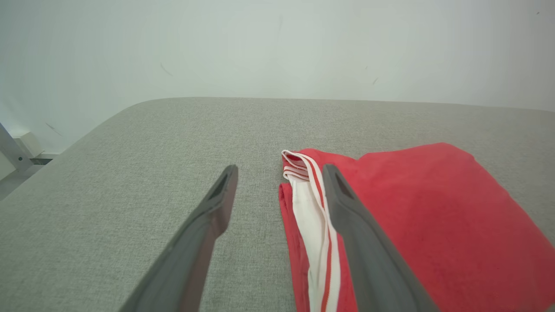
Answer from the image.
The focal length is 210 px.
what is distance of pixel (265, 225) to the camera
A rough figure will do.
19 centimetres
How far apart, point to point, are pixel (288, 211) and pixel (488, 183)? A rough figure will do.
20 centimetres
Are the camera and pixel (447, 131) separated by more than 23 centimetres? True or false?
true
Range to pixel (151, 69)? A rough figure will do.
57 centimetres
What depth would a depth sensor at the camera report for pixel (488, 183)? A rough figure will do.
19 centimetres
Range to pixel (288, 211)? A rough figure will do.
19 centimetres
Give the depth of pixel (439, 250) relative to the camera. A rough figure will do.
15 centimetres
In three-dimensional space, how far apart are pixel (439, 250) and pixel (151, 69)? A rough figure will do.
71 centimetres
